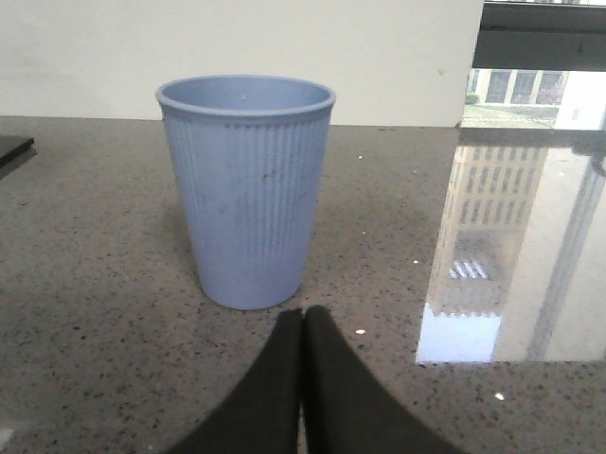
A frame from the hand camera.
Question: For alignment with the light-blue ribbed cup seen at (247, 134), how much vertical motion in the tool frame does the gripper need?
Answer: Estimate: 1.4 inches up.

Question: Along the approach axis only, how far from the fingertips to the light-blue ribbed cup seen at (247, 134)?
Answer: 3.5 inches or so.

Question: gripper to the light-blue ribbed cup seen at (247, 134): go left or go right?
Answer: Easy: left.

